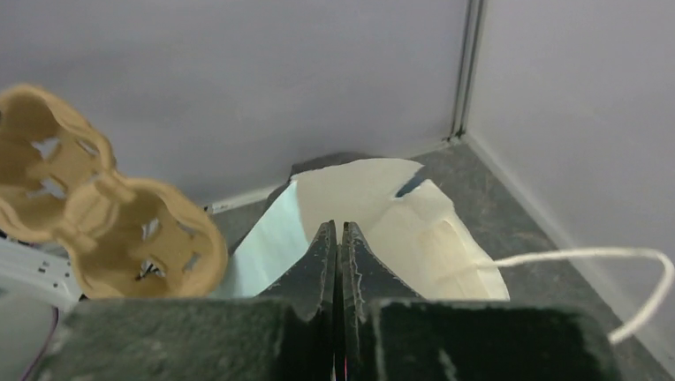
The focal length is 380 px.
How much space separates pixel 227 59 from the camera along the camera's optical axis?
27.75 inches

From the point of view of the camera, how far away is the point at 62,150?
0.298m

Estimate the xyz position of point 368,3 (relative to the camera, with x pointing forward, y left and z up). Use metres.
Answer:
(0.702, -0.059, 0.349)

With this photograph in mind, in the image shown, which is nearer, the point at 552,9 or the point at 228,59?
the point at 552,9

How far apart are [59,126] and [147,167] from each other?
558 mm

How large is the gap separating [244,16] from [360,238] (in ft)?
2.129

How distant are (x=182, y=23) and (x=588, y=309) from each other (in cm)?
82.0

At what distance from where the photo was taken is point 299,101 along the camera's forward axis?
80.8cm

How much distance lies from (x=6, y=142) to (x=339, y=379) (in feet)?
1.081

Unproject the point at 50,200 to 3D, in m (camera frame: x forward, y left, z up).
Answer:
(0.296, 0.221, -0.008)

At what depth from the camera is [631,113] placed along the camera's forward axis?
1.691ft

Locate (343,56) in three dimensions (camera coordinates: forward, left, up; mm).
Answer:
(762, -12, 268)

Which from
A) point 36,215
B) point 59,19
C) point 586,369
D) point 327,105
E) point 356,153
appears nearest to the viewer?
point 586,369

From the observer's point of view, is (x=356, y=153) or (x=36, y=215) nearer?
(x=36, y=215)

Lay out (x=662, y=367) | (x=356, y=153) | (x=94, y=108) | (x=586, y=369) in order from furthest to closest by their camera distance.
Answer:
1. (x=356, y=153)
2. (x=94, y=108)
3. (x=662, y=367)
4. (x=586, y=369)

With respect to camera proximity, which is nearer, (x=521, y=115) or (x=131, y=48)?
(x=131, y=48)

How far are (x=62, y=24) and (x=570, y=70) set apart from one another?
0.804 meters

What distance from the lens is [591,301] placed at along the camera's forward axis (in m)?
0.615

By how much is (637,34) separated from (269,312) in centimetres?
63.2

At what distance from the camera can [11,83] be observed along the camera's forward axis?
2.080ft

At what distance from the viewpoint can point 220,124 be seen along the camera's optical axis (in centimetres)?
79.5

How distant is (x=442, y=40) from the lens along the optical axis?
79.6 centimetres

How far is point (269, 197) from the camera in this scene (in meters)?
0.845
